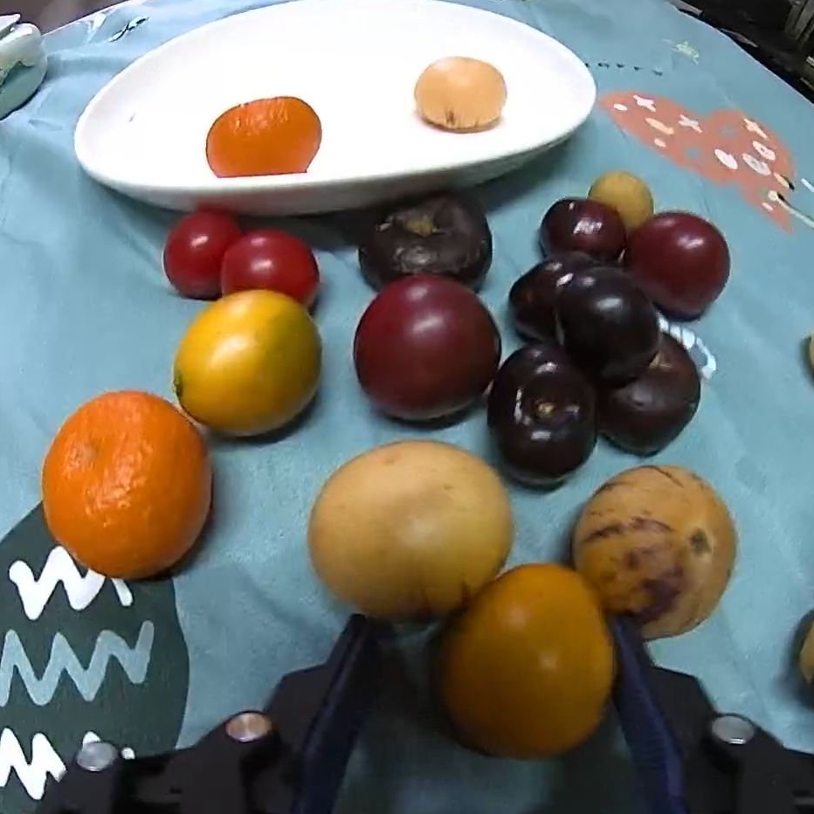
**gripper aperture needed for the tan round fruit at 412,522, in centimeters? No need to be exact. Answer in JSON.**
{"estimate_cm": 4}

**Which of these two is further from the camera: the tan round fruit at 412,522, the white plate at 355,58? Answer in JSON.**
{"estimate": "white plate"}

